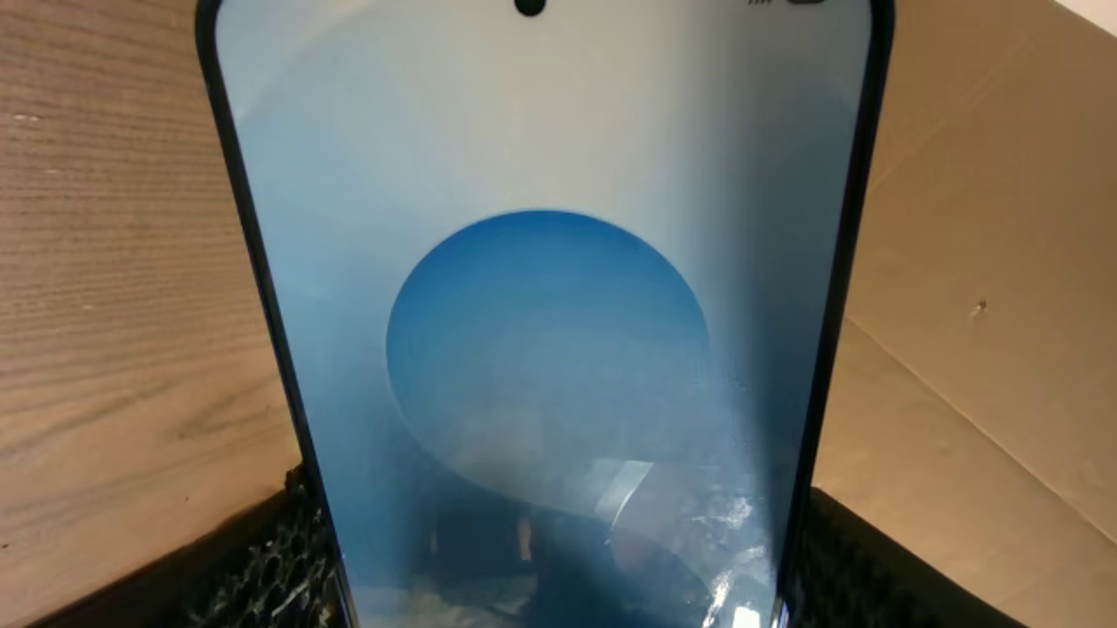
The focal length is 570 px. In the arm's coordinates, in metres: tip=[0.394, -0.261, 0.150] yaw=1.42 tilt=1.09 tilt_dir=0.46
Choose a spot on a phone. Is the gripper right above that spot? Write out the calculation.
Phone: at (545, 365)
Where the gripper would land: (40, 2)
Error right in the image ≈ 0.014 m
Error up in the image ≈ 0.022 m (measured parallel to the ground, though from here the point appears below the landing spot)
Image right, in the arm's axes = (cos(yaw), sin(yaw)) = (cos(1.42), sin(1.42)) = (0.150, 0.989)
Image up, in the arm's axes = (-sin(yaw), cos(yaw)) = (-0.989, 0.150)
Move = error right * image right + error up * image up = 0.014 * (0.150, 0.989) + 0.022 * (-0.989, 0.150) = (-0.020, 0.017) m
New position = tip + move = (0.394, -0.261) + (-0.020, 0.017) = (0.374, -0.244) m
Length of the move = sqrt((-0.020)^2 + 0.017^2) = 0.026 m
Lined up (within 0.02 m)? 0.026 >= 0.02, so no
